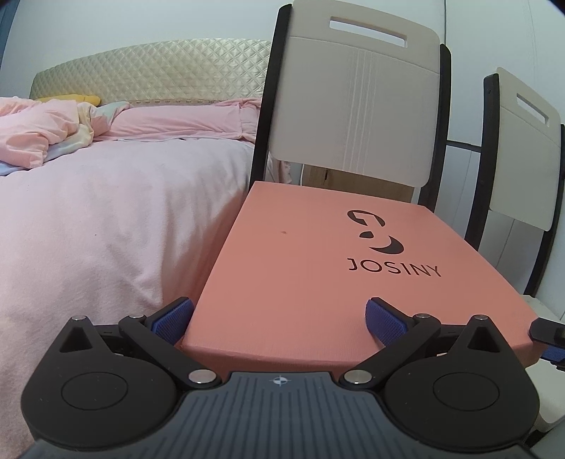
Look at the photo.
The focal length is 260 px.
Q: what depth is the salmon-pink box marked JOSINY at column 300, row 265 at
A) 12.1 cm
B) 18.9 cm
A: B) 18.9 cm
Q: what depth is point column 61, row 218 at
A) 26.8 cm
B) 13.3 cm
A: B) 13.3 cm
Q: what depth is point column 281, row 318 at
A) 22.7 cm
B) 13.4 cm
A: B) 13.4 cm
Q: what depth is point column 286, row 307 at
A) 66.4 cm
B) 14.3 cm
C) 6.6 cm
D) 30.8 cm
A: B) 14.3 cm
Q: what depth is point column 134, row 130 at
A) 152.4 cm
B) 74.7 cm
A: B) 74.7 cm
